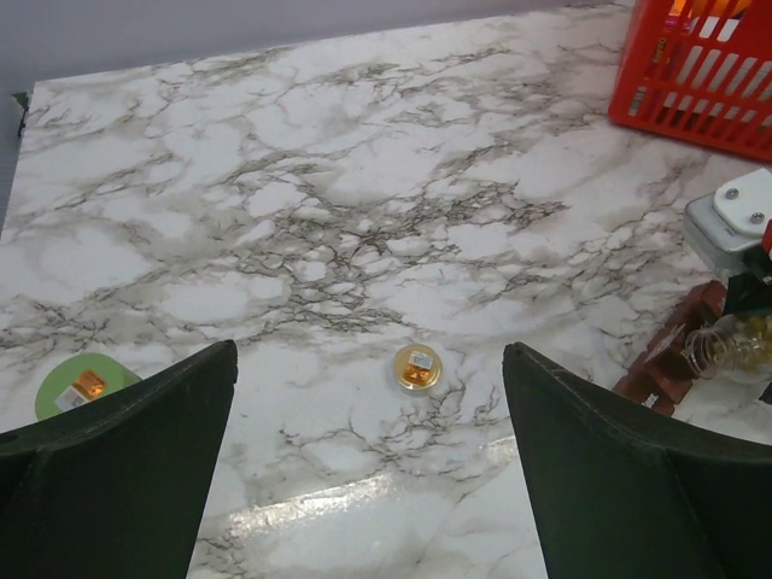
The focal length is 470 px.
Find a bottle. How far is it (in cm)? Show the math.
Location: (732, 349)
Endpoints: (727, 316), (727, 375)
Span in the image = 375 - 316 = 59 px
Real span ≈ 4.3 cm
Depth = focal length * real span / span in the image = 470 * 4.3 / 59 = 34.3 cm
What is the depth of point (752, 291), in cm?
32.3
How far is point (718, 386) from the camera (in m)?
0.376
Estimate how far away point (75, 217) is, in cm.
46.5
